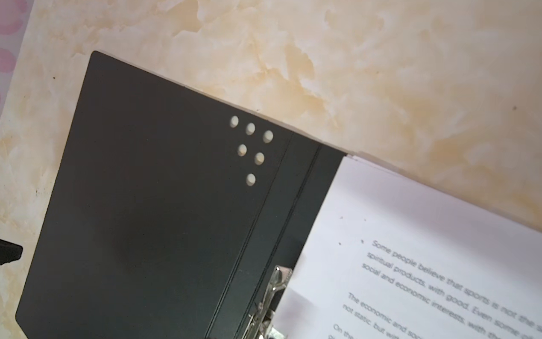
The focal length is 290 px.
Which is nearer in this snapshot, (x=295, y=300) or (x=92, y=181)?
(x=295, y=300)

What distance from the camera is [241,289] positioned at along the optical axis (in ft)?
0.636

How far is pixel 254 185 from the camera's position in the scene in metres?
0.199

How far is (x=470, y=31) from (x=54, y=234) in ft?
1.250

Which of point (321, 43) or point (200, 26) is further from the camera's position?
point (200, 26)

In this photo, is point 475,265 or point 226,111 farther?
point 226,111

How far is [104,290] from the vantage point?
24.5 centimetres

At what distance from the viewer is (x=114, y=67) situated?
26.9 centimetres

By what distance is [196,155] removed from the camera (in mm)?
221

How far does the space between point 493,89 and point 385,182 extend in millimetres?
63

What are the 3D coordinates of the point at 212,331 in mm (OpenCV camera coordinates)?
(-43, 111, 198)

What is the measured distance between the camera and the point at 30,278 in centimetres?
29.2

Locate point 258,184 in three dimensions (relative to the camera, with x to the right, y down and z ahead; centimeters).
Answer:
(-1.0, 1.0, 19.8)

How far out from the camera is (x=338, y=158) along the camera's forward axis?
180mm

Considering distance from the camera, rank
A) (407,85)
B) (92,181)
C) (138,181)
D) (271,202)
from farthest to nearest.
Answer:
(92,181)
(138,181)
(271,202)
(407,85)

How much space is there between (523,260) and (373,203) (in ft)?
0.219

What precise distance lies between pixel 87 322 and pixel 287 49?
288 millimetres

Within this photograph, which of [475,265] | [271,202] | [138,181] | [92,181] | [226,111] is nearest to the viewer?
[475,265]

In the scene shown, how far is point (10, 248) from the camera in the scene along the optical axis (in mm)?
200

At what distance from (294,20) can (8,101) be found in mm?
396

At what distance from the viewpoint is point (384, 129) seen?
174 mm

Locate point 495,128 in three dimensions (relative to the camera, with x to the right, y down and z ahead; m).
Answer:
(0.107, -0.018, 0.156)

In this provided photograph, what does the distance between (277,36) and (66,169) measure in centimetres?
25.1
